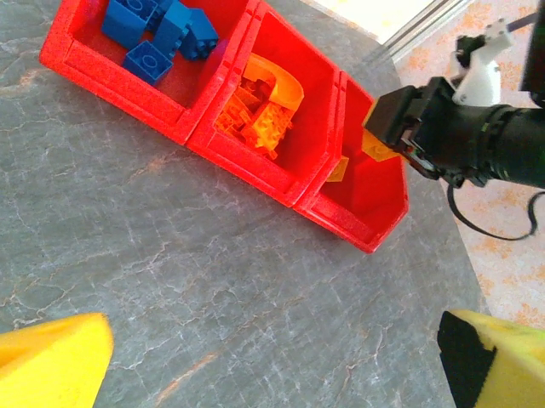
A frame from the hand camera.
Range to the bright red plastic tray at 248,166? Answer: roughly 0.309 meters
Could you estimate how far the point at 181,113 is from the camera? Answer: roughly 0.278 meters
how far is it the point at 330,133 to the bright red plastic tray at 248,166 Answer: roughly 0.091 meters
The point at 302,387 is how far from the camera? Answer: roughly 0.303 meters
